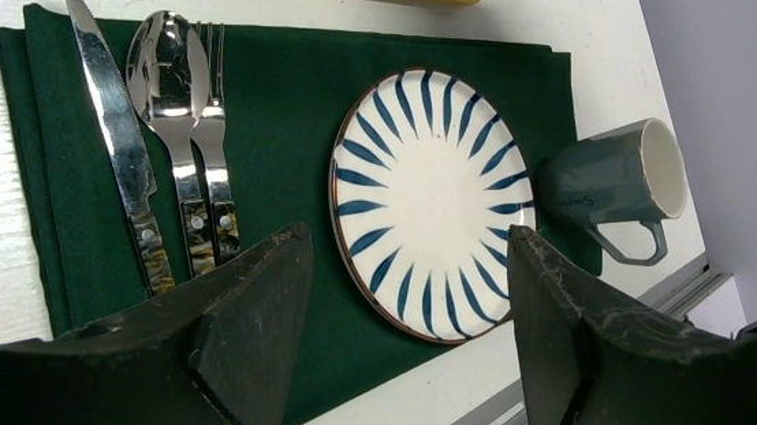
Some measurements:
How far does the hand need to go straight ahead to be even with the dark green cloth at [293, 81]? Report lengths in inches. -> About 7.0in along the axis.
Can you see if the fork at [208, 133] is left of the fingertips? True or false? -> True
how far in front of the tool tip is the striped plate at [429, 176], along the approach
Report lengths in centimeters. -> Something like 17.4cm.
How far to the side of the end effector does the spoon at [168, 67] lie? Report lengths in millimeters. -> Roughly 128mm left for the spoon at [168, 67].
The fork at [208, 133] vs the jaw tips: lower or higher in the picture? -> The fork at [208, 133] is higher in the picture.
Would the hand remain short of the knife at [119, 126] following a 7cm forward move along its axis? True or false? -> True
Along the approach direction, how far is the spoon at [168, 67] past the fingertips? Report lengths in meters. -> 0.133m from the fingertips.
